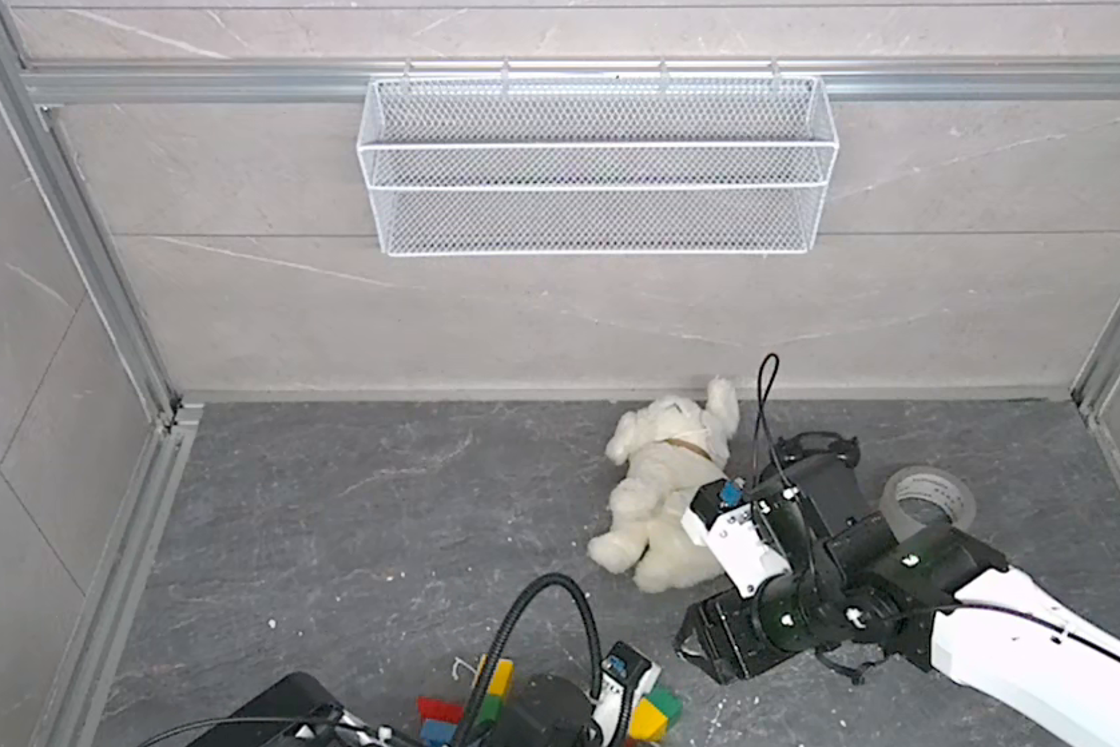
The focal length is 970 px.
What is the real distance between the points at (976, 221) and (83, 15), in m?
0.928
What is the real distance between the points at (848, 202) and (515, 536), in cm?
51.4
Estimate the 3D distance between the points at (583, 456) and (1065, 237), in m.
0.595
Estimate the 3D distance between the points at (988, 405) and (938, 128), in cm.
39.1
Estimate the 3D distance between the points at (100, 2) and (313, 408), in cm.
49.5
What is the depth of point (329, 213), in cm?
105.7
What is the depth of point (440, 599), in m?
1.047
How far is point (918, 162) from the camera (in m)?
1.025
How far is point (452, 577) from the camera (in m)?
1.065
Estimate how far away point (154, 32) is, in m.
0.916
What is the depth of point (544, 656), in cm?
100.8
